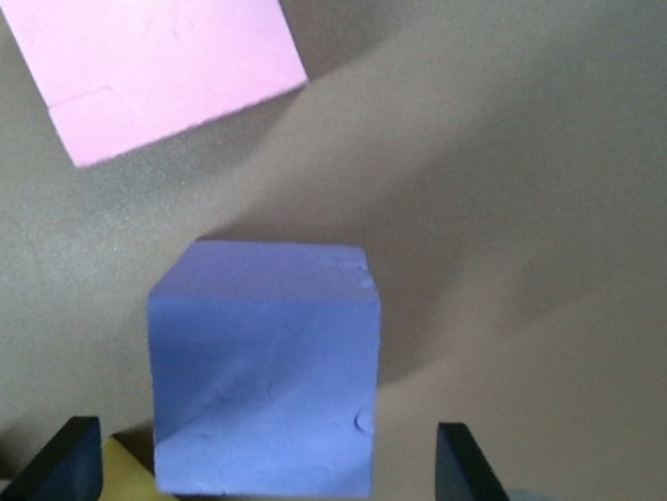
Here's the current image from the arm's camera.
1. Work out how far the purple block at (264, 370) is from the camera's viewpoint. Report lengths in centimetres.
14.9
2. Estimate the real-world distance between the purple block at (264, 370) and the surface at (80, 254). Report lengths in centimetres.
9.4
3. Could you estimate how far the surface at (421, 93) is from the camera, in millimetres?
188
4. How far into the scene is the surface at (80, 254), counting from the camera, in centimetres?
20.0
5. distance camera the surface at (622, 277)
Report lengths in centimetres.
20.6
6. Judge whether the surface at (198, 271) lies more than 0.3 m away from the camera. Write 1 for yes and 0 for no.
0
